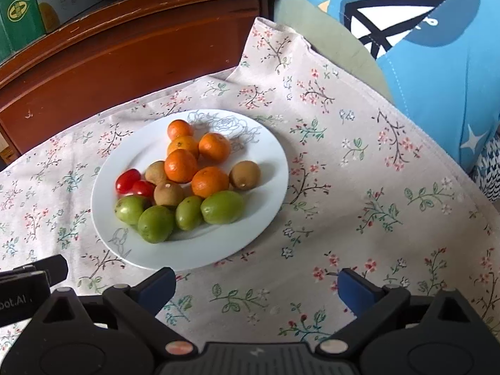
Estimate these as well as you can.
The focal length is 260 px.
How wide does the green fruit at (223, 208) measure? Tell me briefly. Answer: Close to 36 mm.
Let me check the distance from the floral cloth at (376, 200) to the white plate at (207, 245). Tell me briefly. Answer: 157 mm
